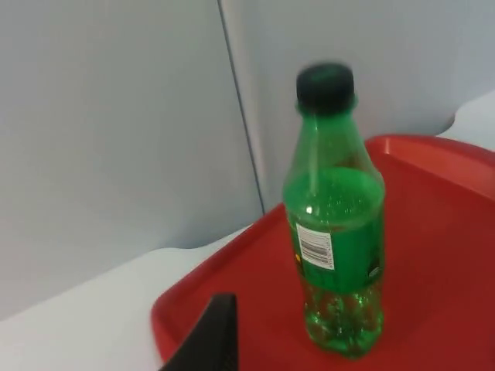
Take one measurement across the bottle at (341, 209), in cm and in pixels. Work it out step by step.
Real size ≈ 5.7 cm
Edge pixels: (286, 209), (382, 210)
Apparent size = √((382 − 286)² + (210 − 209)²) = 96 px
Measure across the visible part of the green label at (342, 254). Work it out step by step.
Real size ≈ 5.7 cm
Edge pixels: (296, 261), (383, 249)
Apparent size = √((383 − 296)² + (261 − 249)²) = 88 px
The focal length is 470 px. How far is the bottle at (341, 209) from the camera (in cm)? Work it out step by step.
Distance = focal length × real size ÷ apparent size = 470 × 5.7 ÷ 96 = 27.9 cm
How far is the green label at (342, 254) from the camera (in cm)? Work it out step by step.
Distance = focal length × real size ÷ apparent size = 470 × 5.7 ÷ 88 = 30.4 cm
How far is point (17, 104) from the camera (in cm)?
36.7
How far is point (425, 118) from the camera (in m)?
0.60
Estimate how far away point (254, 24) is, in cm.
41.7
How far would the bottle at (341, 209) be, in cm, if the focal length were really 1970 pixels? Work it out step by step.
Distance = focal length × real size ÷ apparent size = 1970 × 5.7 ÷ 96 = 117.0 cm
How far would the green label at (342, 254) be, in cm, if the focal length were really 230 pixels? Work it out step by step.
Distance = focal length × real size ÷ apparent size = 230 × 5.7 ÷ 88 = 14.9 cm
